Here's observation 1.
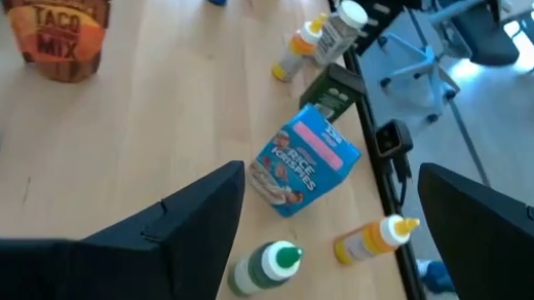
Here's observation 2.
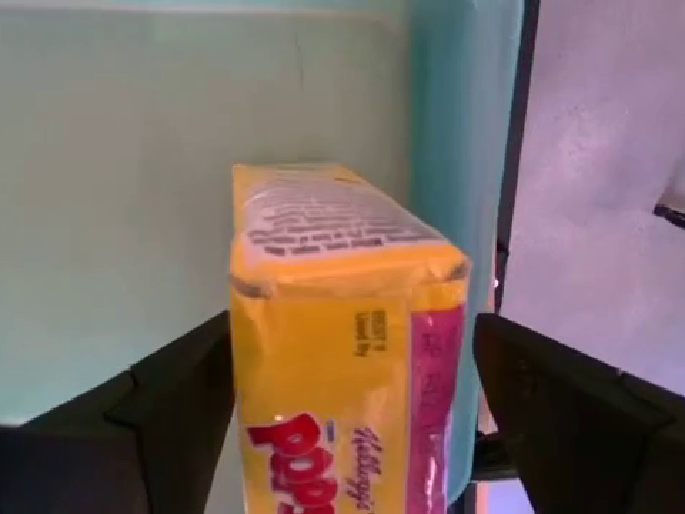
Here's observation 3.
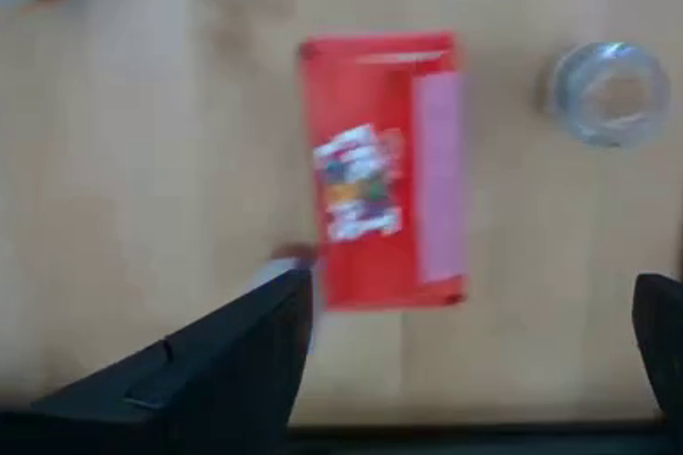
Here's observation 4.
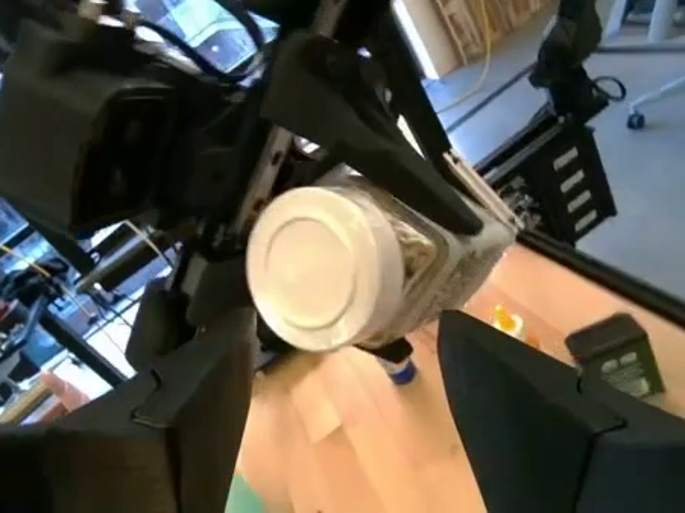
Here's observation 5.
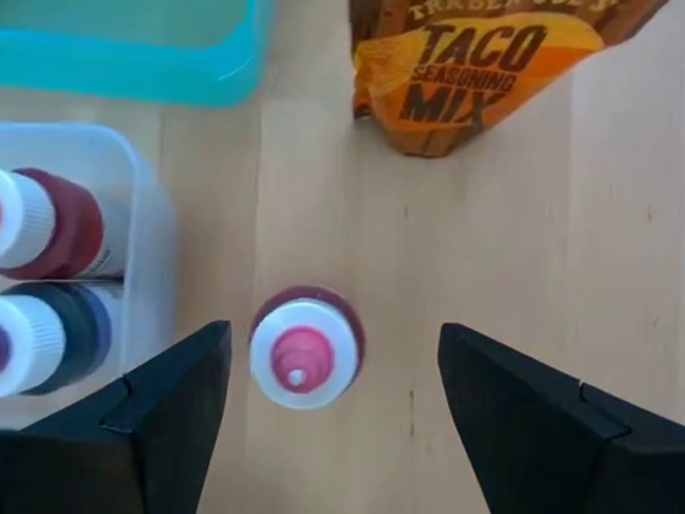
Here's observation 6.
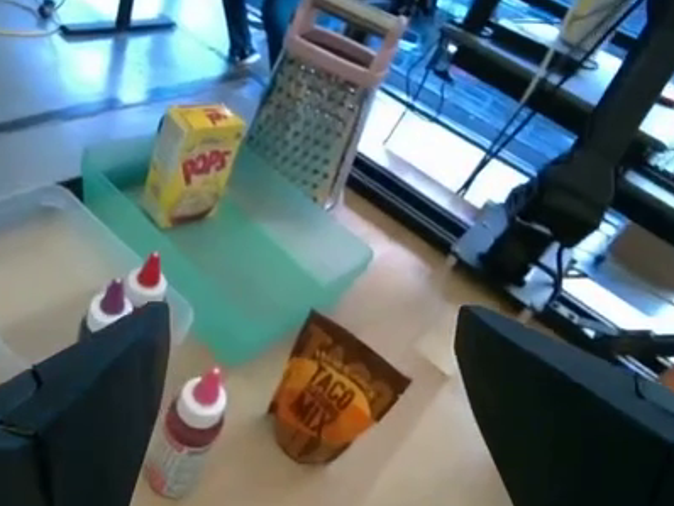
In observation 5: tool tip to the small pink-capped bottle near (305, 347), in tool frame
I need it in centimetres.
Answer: Left by 0.7cm, then down by 0.2cm, then forward by 0.1cm
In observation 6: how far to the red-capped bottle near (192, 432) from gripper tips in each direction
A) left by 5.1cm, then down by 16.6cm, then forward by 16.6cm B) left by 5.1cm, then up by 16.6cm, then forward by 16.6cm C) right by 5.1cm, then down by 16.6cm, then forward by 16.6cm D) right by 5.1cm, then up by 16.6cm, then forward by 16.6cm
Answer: A) left by 5.1cm, then down by 16.6cm, then forward by 16.6cm
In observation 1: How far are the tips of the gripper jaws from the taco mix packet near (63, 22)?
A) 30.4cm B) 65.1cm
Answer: A) 30.4cm
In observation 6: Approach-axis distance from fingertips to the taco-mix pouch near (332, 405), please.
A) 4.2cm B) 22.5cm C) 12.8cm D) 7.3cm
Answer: B) 22.5cm
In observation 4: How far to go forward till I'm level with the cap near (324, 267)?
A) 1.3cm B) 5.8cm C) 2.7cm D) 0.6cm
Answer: C) 2.7cm
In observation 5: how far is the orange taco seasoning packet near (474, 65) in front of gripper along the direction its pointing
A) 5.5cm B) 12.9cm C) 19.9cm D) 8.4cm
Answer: A) 5.5cm
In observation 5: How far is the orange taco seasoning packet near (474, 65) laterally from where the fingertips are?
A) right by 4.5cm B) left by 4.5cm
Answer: A) right by 4.5cm
